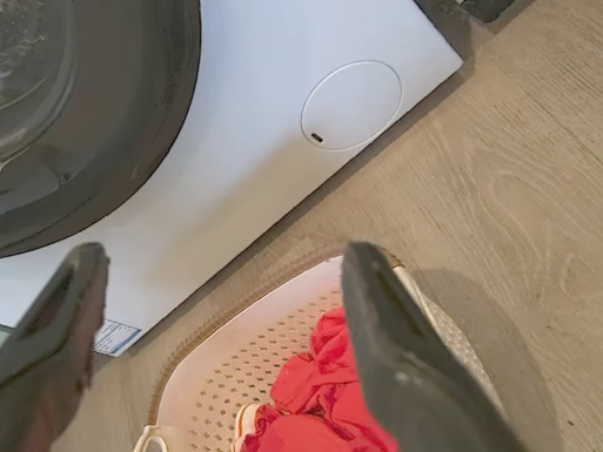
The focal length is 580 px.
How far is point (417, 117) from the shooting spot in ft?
2.250

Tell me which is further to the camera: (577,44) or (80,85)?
(577,44)

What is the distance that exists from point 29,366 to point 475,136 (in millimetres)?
600

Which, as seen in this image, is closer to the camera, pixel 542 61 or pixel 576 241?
pixel 576 241

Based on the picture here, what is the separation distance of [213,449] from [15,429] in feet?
1.742

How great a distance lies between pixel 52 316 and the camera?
0.293ft

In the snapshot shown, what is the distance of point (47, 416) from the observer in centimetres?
8.2

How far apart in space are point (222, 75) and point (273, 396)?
310mm

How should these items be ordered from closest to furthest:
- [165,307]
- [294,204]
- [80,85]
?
[80,85] < [294,204] < [165,307]

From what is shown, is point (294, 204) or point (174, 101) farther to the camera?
point (294, 204)

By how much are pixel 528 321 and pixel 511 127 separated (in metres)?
0.196

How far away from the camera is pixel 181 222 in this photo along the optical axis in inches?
26.26

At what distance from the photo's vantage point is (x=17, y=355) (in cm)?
8.3

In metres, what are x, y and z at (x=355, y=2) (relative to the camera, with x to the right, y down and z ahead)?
(0.050, -0.208, 0.536)

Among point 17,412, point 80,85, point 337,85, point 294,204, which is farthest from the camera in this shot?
point 294,204

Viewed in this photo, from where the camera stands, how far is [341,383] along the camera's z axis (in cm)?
52.4

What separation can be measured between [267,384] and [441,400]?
529 mm

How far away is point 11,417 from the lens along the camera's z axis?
0.075 meters

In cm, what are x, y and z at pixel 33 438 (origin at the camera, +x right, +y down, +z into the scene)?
(-3.6, 2.9, 7.7)

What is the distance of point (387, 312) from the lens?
0.101 m

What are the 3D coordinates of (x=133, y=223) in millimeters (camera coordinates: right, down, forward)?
(-191, -2, 643)

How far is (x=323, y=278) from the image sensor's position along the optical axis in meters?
0.522

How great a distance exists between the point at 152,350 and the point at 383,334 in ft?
2.579
